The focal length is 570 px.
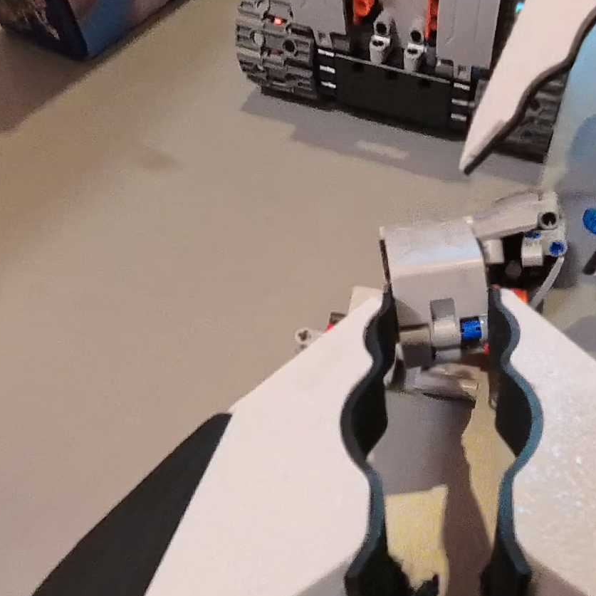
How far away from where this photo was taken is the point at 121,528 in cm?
8.0

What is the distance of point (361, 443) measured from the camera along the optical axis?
99 millimetres

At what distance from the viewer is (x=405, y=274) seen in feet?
0.467

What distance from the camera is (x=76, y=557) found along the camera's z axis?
7.7 cm

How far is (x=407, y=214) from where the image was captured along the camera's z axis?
0.863ft

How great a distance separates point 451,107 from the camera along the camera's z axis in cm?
27.0

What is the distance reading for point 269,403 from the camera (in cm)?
9.8
